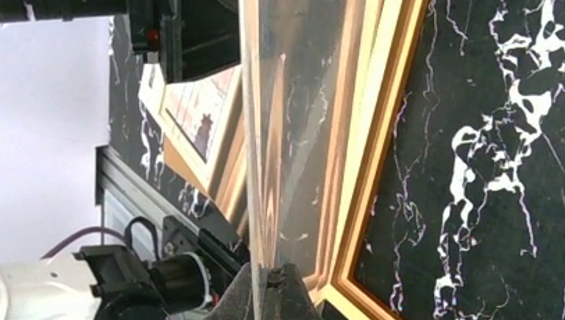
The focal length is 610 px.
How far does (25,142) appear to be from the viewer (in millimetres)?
817

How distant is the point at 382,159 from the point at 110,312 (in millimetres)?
309

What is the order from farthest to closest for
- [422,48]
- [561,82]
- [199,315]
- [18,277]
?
[199,315] → [18,277] → [422,48] → [561,82]

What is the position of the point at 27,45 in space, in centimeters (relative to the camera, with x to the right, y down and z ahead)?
(-31.9, -14.2, 77.3)

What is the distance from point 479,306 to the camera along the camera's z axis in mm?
387

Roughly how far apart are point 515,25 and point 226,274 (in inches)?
16.03

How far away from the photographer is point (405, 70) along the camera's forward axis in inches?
16.28

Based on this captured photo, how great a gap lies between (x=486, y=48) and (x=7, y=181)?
67.8 centimetres

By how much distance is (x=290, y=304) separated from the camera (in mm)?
109

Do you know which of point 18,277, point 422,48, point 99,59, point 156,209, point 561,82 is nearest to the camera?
point 561,82

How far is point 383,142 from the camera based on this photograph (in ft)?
1.426

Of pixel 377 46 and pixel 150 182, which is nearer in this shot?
pixel 377 46

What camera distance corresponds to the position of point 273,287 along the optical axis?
119mm

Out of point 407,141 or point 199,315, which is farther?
point 199,315

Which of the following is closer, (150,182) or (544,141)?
(544,141)

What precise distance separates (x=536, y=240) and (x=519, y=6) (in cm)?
13.5

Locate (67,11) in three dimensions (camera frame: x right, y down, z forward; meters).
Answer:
(-0.127, -0.087, 0.366)

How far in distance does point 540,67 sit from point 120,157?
631 millimetres

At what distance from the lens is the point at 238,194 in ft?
1.965

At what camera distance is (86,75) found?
2.731ft

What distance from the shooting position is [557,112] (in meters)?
0.333

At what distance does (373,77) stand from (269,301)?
331 millimetres

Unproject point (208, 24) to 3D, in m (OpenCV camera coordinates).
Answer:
(-0.046, -0.083, 0.381)
